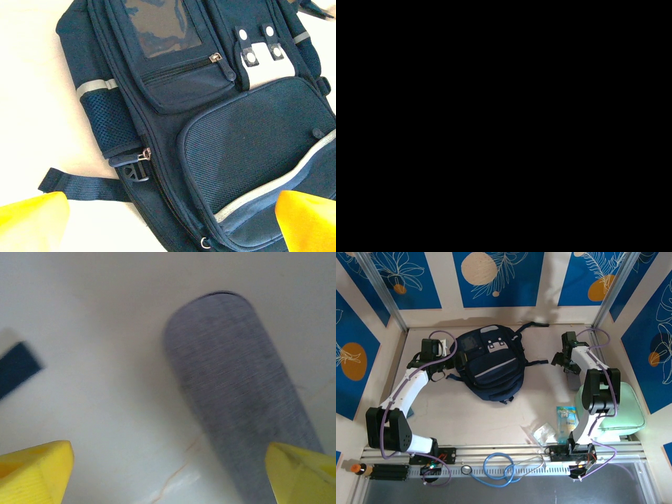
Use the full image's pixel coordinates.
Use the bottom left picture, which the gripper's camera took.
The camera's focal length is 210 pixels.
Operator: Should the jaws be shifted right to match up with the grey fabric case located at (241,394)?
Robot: Yes.
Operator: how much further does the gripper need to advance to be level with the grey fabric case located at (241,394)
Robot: The grey fabric case located at (241,394): 57 mm.
